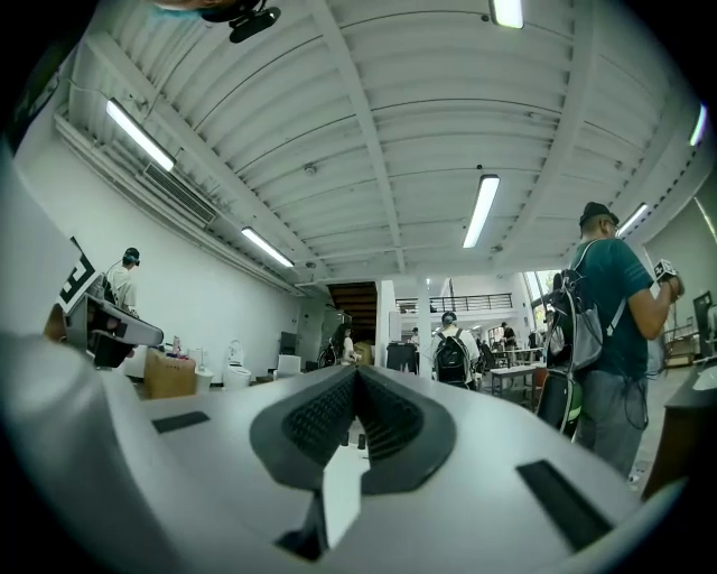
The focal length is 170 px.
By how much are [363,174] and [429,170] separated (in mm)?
690

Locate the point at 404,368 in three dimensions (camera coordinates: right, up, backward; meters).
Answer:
(0.726, -1.438, -2.638)

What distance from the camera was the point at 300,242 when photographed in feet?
9.092

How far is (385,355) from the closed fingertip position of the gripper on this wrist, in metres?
3.681

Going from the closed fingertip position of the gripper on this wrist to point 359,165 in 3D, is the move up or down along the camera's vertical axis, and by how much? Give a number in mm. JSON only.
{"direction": "up", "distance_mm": 1249}

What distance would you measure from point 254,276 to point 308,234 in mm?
1784

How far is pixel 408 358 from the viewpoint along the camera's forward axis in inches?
114.44

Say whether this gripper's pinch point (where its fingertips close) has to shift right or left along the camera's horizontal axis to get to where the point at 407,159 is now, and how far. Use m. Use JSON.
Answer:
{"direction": "right", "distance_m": 0.447}

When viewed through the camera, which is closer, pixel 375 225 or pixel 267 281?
pixel 375 225

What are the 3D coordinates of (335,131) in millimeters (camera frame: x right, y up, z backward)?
(-235, 1342, -1182)

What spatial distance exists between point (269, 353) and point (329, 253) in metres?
2.906

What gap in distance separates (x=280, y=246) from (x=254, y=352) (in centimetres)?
249.0

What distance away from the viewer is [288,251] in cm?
304.5

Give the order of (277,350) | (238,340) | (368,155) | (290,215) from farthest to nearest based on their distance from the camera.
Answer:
(277,350), (238,340), (290,215), (368,155)

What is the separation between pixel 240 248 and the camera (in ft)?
9.883

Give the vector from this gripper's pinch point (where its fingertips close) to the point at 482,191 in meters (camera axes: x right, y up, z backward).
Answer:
(1.140, 0.925, -1.168)

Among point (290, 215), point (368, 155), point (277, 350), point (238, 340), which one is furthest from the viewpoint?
point (277, 350)

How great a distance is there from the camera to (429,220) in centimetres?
215.0

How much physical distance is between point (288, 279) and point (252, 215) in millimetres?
2139

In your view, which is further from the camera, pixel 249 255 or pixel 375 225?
pixel 249 255

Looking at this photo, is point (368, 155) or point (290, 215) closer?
point (368, 155)

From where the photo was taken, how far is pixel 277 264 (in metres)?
3.456

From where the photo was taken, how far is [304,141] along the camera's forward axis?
4.131 feet

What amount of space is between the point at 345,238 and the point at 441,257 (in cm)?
182.0

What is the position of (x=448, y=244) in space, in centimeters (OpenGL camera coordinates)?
(140.9, 62.9, -253.5)

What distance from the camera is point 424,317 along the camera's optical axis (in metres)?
2.941

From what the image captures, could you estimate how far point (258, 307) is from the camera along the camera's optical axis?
3528 millimetres
